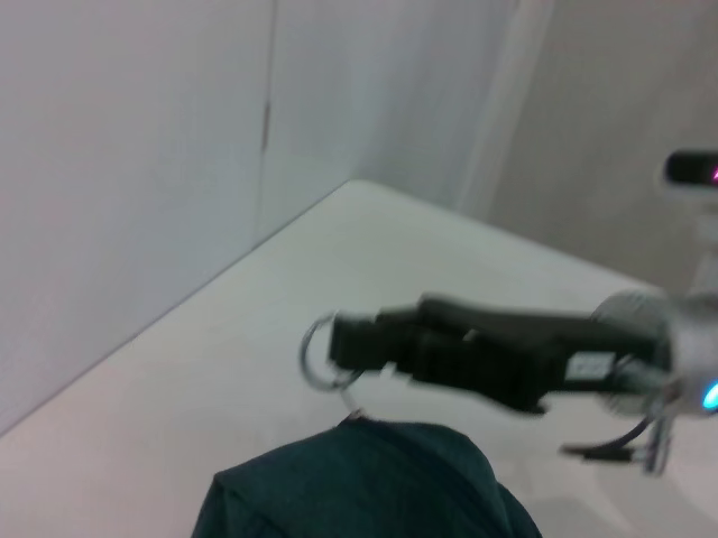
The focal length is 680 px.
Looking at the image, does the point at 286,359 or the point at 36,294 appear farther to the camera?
the point at 286,359

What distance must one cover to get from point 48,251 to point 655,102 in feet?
3.841

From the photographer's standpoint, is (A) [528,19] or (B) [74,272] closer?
(B) [74,272]

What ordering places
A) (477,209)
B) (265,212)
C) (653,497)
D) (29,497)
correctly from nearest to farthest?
(29,497) → (653,497) → (265,212) → (477,209)

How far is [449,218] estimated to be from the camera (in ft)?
2.568

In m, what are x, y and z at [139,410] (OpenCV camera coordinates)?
(-0.150, 0.098, 0.488)

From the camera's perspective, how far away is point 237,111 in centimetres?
53.4

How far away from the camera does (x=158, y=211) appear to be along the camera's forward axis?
19.67 inches

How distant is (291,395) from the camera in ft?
1.718

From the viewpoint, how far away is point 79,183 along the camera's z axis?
1.363 feet

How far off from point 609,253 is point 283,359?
1.073 metres

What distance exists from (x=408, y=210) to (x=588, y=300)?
0.219m

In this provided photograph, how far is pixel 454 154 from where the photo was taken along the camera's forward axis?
113.6 centimetres

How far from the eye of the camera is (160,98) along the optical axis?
0.447 meters

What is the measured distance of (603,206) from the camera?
4.593 ft

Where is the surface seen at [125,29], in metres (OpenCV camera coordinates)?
(-0.129, -0.138, 0.393)

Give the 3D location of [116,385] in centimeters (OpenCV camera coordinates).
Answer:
(-17.2, 8.3, 50.3)

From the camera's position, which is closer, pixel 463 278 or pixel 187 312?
pixel 187 312

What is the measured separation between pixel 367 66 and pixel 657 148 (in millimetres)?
817

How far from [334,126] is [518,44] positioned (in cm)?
61.2

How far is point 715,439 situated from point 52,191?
53.0 centimetres

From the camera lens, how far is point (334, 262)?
674mm

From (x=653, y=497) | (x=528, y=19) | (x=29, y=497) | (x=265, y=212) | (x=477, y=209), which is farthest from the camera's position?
(x=477, y=209)
